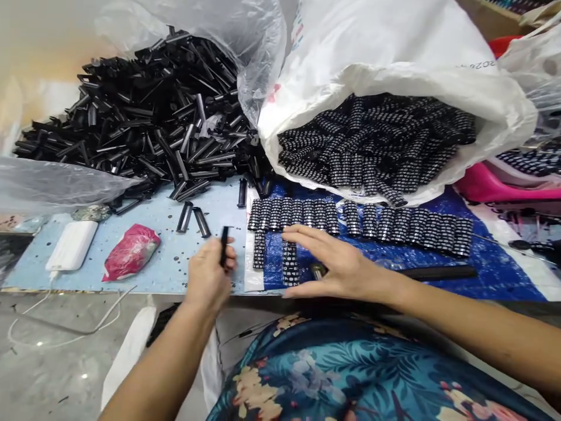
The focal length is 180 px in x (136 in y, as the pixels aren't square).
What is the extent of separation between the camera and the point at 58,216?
0.392 meters

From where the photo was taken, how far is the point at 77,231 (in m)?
0.339

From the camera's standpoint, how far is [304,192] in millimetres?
449

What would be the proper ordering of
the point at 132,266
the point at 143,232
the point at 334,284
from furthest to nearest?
the point at 143,232 > the point at 132,266 > the point at 334,284

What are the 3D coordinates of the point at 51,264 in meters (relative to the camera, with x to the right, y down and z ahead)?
(-0.504, 0.161, 0.302)

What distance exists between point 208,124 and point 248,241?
40.2cm

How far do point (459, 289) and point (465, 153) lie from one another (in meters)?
0.331

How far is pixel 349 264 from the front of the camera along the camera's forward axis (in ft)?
0.783

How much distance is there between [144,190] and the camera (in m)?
0.408

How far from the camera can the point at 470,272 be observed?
0.384 meters

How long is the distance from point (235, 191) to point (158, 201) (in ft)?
0.677

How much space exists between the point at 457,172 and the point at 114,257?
2.128 ft

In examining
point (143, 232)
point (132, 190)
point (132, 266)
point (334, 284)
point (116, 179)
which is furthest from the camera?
point (132, 190)

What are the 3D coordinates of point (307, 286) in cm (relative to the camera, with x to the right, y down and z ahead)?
(3.1, 13.1, 25.3)

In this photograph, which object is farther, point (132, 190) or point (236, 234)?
point (132, 190)

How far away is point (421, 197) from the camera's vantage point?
44.2cm

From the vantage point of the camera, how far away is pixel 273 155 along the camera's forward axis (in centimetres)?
35.2

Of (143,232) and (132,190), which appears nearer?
(143,232)

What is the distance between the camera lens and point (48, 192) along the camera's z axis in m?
0.304

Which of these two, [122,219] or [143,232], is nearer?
[143,232]

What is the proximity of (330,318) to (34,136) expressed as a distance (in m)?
0.927

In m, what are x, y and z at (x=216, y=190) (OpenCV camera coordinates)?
(-0.168, -0.071, 0.450)

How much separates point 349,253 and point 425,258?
0.749ft
